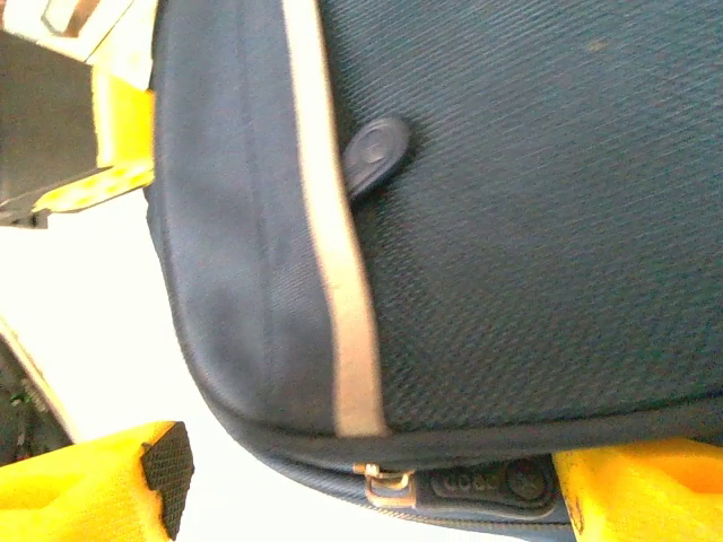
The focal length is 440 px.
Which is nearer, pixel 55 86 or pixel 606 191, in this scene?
pixel 606 191

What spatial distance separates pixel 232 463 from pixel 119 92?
0.222m

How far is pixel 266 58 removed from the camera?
13.2 centimetres

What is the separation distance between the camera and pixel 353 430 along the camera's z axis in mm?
106

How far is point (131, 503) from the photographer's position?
7.3cm

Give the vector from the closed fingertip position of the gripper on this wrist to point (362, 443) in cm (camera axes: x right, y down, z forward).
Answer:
(-0.2, 0.4, 0.8)

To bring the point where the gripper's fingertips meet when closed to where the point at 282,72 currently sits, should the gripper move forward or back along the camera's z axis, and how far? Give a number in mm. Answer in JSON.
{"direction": "forward", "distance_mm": 34}

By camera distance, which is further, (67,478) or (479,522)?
(479,522)

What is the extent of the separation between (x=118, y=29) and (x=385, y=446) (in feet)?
1.339

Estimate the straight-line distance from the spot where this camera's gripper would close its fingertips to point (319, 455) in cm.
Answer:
2.0

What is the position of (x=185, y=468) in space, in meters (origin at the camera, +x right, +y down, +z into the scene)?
(-0.038, 0.042, 0.092)

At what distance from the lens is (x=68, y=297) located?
1.225 ft

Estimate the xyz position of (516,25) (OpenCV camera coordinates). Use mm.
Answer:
(35, -56, 100)

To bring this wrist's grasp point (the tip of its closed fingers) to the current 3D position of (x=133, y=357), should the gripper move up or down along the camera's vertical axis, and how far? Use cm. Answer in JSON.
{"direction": "down", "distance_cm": 2.9}

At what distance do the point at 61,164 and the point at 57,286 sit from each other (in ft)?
0.962

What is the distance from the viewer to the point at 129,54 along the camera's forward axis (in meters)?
0.348

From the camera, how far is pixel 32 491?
0.070 meters

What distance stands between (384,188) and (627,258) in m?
0.056

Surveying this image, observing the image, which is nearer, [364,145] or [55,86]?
[364,145]

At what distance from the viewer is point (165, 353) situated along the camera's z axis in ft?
1.021

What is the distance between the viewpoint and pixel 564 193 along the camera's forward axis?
91 millimetres

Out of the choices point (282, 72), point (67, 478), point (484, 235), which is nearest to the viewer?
point (67, 478)

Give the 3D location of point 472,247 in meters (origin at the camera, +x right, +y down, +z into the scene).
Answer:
(0.025, -0.005, 0.102)

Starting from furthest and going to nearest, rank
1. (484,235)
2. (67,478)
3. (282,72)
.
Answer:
(282,72)
(484,235)
(67,478)

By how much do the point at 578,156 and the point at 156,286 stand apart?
30.3cm

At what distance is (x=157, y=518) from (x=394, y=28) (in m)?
0.125

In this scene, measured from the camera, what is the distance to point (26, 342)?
40.4 cm
